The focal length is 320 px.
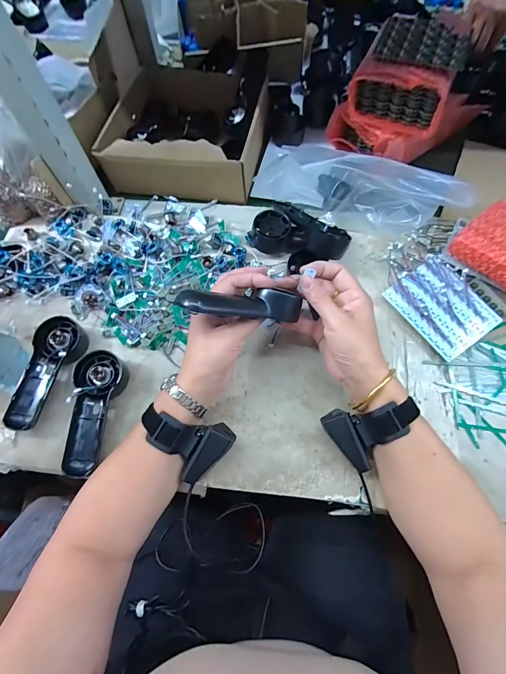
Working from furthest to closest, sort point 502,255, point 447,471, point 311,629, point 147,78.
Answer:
point 147,78 → point 502,255 → point 311,629 → point 447,471

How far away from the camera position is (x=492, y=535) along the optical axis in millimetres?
275

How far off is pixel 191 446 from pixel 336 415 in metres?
0.163

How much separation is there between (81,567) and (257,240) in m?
0.444

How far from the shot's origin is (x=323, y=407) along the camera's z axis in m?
0.403

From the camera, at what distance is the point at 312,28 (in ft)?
2.166

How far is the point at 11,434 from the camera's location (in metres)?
0.411

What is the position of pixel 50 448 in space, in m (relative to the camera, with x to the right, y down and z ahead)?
(-0.255, 0.141, 0.405)

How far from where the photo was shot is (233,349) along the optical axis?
0.342m

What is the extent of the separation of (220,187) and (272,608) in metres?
0.607

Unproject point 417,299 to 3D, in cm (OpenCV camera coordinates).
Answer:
(23.0, -5.1, 44.4)

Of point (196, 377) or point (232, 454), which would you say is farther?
point (232, 454)

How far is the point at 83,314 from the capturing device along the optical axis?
1.557ft

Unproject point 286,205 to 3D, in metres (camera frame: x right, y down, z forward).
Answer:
(0.055, -0.210, 0.527)

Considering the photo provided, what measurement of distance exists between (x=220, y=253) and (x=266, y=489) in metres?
0.343

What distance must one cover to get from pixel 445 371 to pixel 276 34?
703mm

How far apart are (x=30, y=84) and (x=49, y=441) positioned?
0.433 metres

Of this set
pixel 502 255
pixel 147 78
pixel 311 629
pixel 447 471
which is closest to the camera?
pixel 447 471

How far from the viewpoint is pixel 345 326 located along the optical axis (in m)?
0.327

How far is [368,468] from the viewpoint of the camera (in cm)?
34.1

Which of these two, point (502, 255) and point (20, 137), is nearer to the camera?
point (502, 255)

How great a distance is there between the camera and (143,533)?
33.5 centimetres

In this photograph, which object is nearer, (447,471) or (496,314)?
(447,471)
